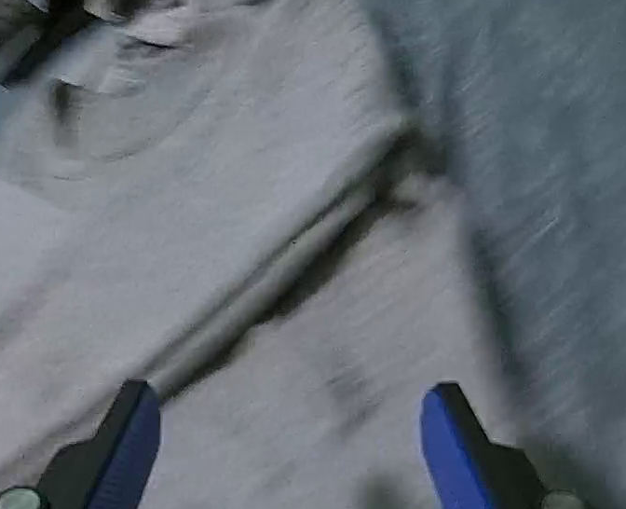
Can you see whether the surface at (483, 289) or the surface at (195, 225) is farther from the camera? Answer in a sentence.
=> Between the surface at (483, 289) and the surface at (195, 225), the one lying at greater depth is the surface at (195, 225).
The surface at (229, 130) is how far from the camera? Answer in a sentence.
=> The distance between the lens and the surface at (229, 130) is 33.7 centimetres.
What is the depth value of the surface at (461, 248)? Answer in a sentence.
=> Seen from the camera, the surface at (461, 248) lies at a depth of 20.5 centimetres.
